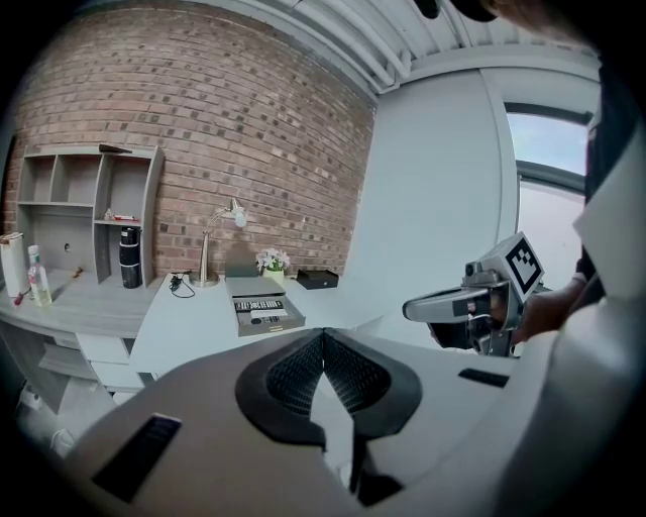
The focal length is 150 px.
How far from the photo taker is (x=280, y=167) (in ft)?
2.718

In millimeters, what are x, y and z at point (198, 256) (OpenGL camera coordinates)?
(-649, -5, -684)

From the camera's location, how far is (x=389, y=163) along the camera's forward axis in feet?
3.663

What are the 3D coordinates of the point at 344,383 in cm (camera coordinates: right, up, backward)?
(1.4, -7.6, -7.4)

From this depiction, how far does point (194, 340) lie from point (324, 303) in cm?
58.0

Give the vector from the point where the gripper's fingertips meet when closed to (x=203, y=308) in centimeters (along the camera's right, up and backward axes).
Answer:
(-43.3, -13.8, -34.7)

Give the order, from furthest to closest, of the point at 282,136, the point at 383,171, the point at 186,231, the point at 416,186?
the point at 383,171
the point at 416,186
the point at 282,136
the point at 186,231

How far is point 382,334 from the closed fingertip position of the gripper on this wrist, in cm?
122.6

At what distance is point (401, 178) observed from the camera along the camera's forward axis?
1041 millimetres

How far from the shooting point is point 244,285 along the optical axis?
2.102ft

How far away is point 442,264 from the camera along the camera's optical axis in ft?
2.681

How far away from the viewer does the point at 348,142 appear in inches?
42.64

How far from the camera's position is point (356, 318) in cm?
68.6

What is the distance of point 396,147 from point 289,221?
1.104 metres

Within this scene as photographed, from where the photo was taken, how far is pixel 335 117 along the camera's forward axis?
3.096ft

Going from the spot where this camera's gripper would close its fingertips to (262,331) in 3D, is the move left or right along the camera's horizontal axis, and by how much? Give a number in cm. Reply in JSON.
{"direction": "left", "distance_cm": 19.0}

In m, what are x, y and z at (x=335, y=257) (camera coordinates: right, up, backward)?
(0.131, -0.017, -1.317)

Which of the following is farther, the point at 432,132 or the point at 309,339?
the point at 432,132

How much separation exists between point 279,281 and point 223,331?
0.486 meters

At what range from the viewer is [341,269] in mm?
1401

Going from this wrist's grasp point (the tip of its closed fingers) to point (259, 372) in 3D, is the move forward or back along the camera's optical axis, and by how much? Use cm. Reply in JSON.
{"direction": "back", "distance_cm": 6.0}

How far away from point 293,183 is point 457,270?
116.5 centimetres

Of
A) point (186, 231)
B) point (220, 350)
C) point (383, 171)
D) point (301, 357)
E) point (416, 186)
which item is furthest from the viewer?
point (383, 171)

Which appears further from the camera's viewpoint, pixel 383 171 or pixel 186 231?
pixel 383 171

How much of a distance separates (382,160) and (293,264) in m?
1.174

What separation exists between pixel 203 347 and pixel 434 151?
1.608 meters

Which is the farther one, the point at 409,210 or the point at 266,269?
the point at 409,210
